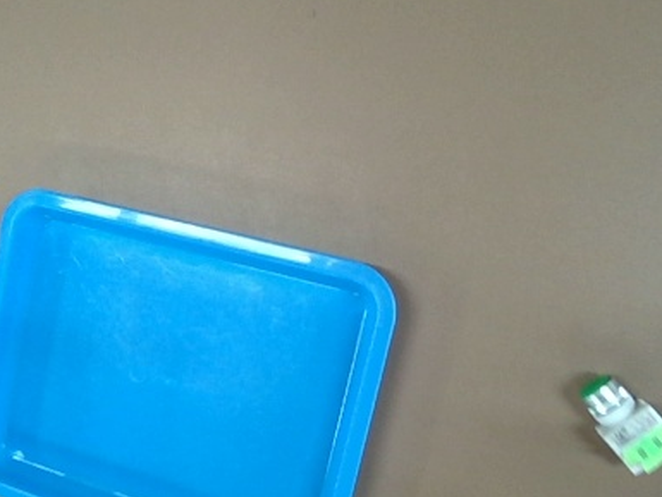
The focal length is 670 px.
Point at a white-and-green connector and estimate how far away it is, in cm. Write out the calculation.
Pixel: (630, 425)
Opposite edges: (606, 442), (648, 405)
Apparent span = sqrt((648 - 606)**2 + (442 - 405)**2) = 56 px
True span ~ 3.7 cm
Depth = focal length * true span / apparent span = 670 * 3.7 / 56 = 44.3 cm
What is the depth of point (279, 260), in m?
0.490
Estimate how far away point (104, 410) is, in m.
0.566
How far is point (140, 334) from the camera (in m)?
0.553
